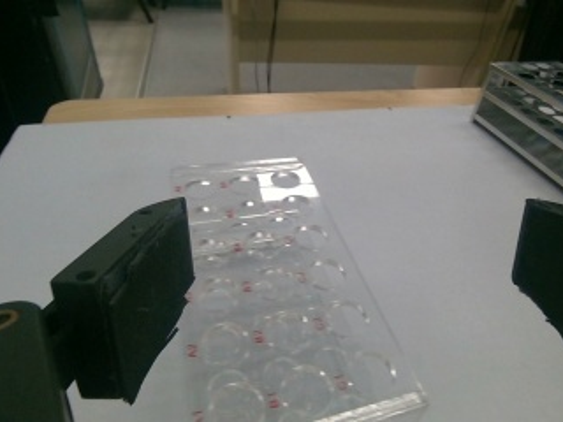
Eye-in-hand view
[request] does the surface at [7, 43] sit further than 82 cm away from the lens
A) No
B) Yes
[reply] B)
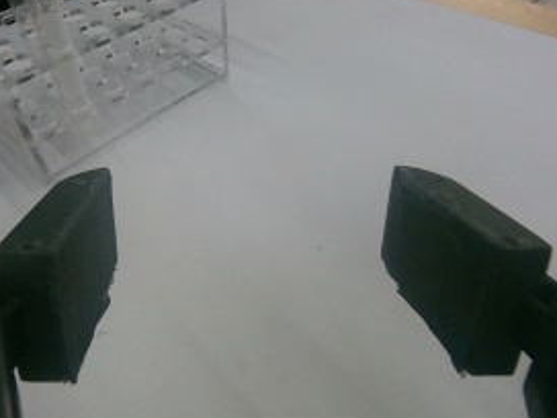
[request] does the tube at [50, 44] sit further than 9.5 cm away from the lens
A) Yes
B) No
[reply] A)
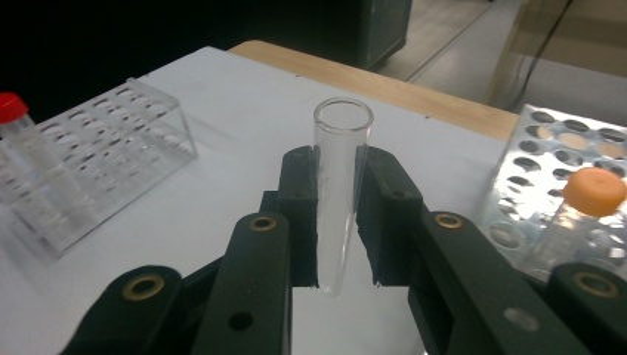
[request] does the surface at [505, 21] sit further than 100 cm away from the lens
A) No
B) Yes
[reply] B)
